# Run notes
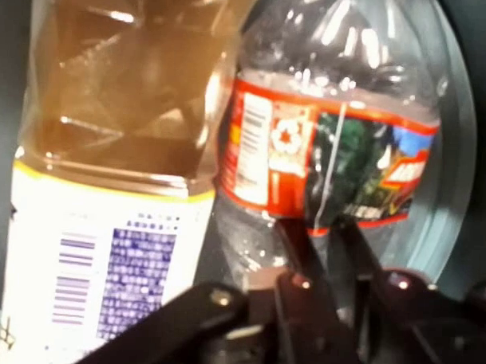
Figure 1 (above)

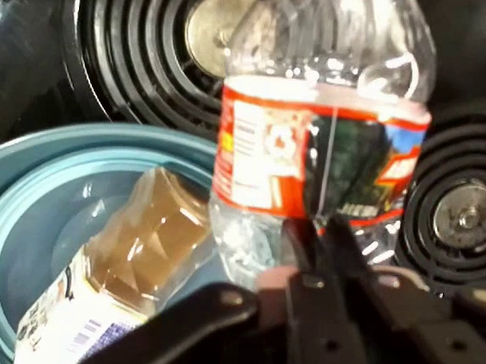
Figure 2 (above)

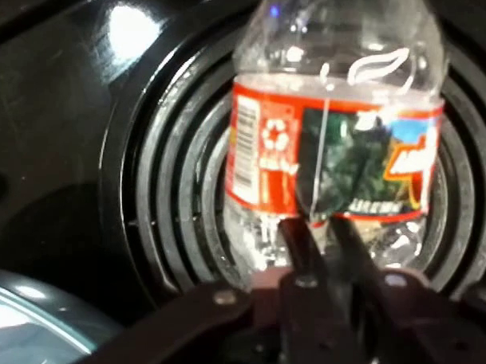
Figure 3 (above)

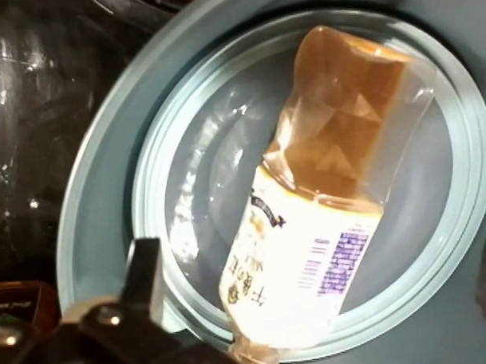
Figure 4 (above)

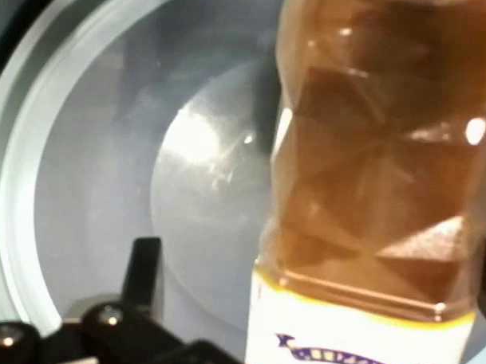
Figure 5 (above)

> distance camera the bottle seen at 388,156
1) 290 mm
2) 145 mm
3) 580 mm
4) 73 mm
2
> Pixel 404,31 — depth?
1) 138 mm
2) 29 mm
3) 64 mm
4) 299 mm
1
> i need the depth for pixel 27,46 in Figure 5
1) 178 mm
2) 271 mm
1
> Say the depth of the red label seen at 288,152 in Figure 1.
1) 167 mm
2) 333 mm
1
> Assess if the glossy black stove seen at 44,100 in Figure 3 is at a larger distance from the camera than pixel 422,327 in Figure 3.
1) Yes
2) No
1
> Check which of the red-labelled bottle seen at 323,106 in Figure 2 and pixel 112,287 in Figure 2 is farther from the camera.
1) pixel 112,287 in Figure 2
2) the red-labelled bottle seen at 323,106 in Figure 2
1
